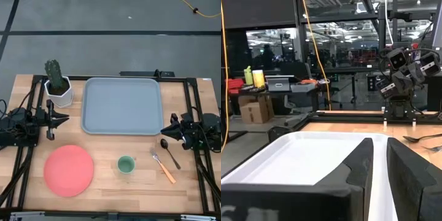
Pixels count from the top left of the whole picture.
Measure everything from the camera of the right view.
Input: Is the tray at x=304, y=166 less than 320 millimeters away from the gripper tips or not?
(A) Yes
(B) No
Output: (B)
